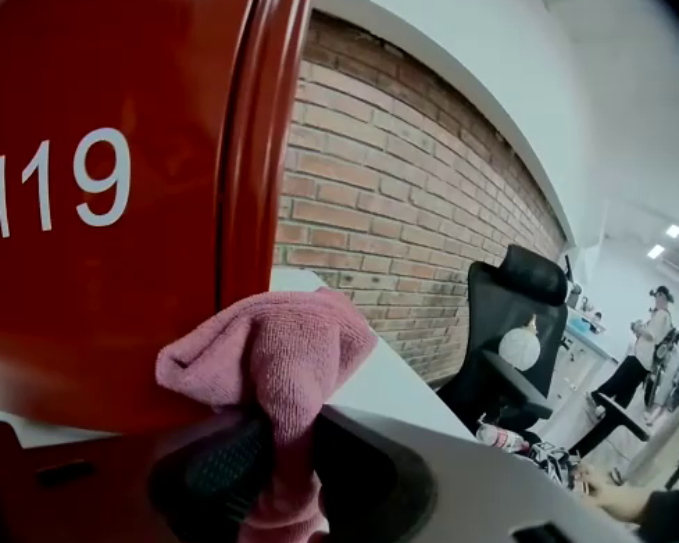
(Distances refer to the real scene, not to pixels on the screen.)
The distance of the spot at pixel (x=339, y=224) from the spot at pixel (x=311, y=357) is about 21 inches.
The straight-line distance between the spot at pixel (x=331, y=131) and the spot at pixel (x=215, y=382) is 23 inches.
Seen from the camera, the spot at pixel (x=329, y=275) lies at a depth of 25 inches.
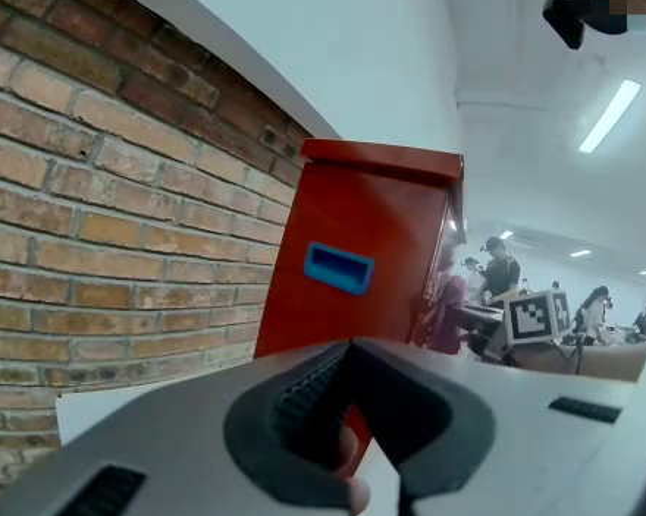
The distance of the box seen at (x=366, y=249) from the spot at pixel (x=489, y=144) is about 127 inches.
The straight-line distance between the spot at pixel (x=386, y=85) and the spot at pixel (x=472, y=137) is 101 inches.
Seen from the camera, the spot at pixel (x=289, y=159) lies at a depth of 22 inches.
